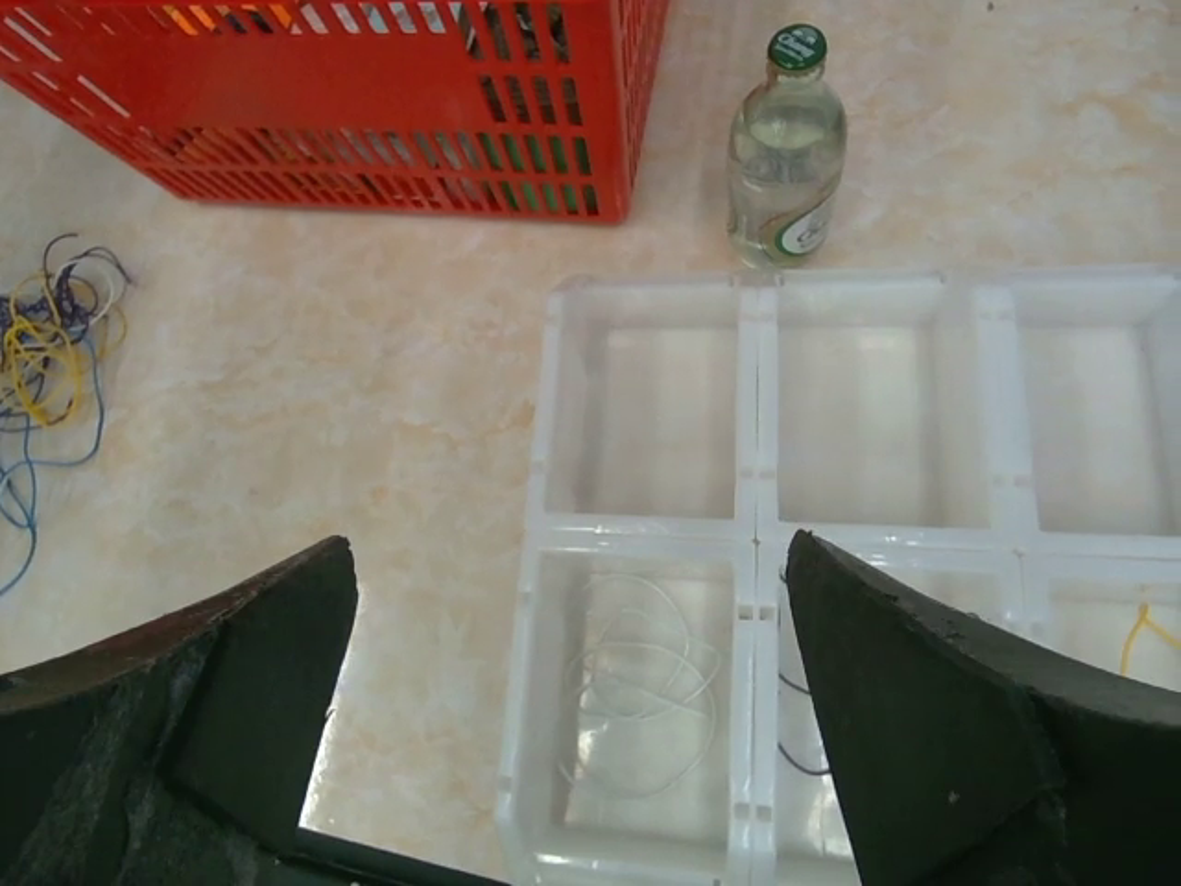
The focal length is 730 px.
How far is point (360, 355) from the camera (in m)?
0.526
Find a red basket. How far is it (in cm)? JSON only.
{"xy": [416, 106], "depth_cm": 41.3}
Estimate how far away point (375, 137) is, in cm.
45.3
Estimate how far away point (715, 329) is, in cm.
47.9
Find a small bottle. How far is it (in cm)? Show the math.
Pixel: (788, 124)
Opposite edges: (729, 145), (844, 145)
Size in pixels = 844 − 729 = 115 px
Actual size ≈ 6.0 cm
Depth = focal length × actual size ÷ size in pixels = 730 × 6.0 ÷ 115 = 38.1 cm
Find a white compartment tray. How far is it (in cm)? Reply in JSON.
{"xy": [969, 429], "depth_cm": 37.7}
